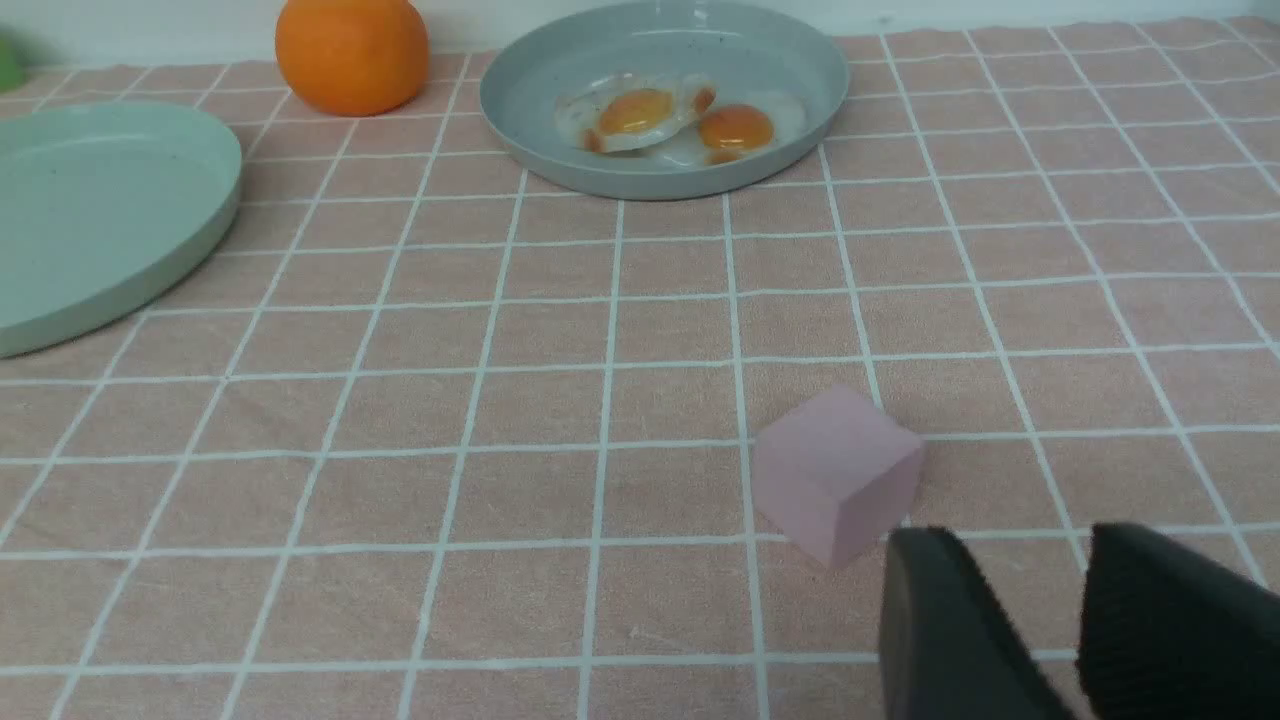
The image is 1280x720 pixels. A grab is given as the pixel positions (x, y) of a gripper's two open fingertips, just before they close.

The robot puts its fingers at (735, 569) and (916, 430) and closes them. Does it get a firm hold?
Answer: Yes

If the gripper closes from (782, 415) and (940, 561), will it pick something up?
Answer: Yes

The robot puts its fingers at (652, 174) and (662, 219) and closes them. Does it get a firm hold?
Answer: Yes

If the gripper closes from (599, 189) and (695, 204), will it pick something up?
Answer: No

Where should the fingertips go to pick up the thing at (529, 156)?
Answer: [[639, 169], [654, 225]]

